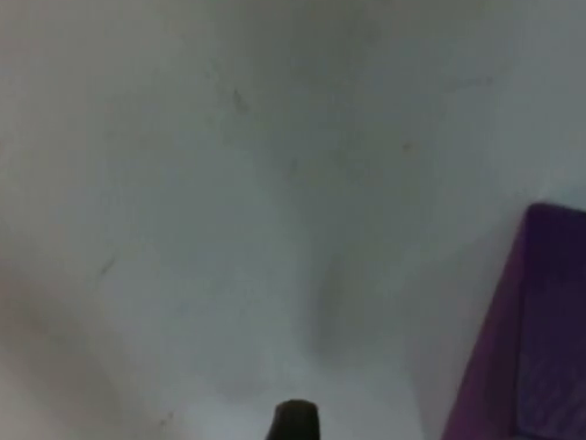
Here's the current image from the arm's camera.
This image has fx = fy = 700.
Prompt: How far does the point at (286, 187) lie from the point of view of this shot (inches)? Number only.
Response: 5.2

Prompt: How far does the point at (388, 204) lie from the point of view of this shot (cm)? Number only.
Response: 13.2

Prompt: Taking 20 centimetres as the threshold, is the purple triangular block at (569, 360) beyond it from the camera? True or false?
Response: false

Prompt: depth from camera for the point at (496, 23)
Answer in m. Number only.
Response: 0.124

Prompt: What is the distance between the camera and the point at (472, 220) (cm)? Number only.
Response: 13.2

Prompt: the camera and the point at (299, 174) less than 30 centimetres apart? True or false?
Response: true

